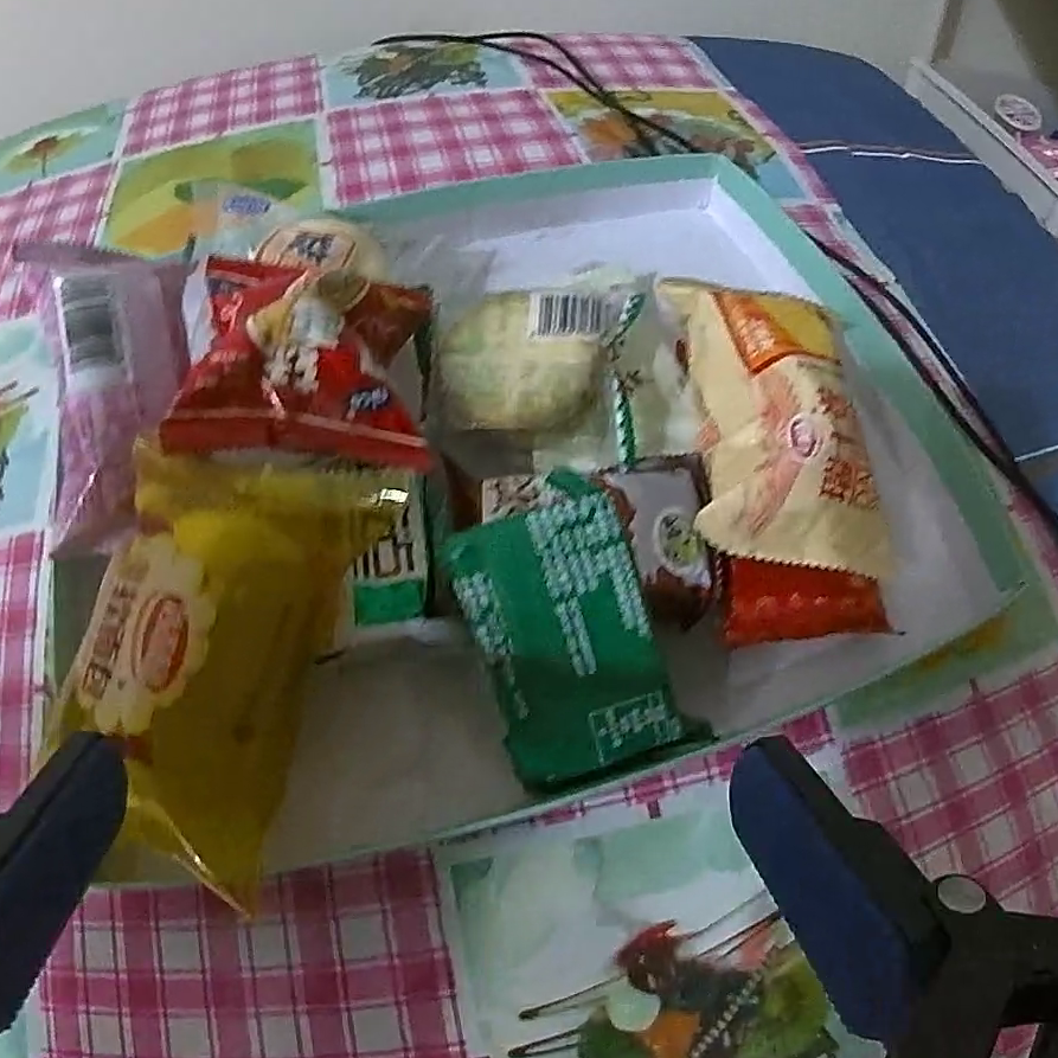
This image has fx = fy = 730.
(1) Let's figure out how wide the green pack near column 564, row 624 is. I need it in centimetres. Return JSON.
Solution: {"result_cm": 4.1}
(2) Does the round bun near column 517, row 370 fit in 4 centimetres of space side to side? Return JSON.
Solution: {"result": false}
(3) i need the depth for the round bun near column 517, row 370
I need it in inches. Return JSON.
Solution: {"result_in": 8.6}
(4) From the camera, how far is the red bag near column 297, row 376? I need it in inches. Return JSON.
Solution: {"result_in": 7.6}
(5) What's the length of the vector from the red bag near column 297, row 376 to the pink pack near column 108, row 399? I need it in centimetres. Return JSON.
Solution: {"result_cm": 5.7}
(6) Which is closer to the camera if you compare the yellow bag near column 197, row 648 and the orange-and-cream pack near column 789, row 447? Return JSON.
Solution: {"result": "yellow bag"}
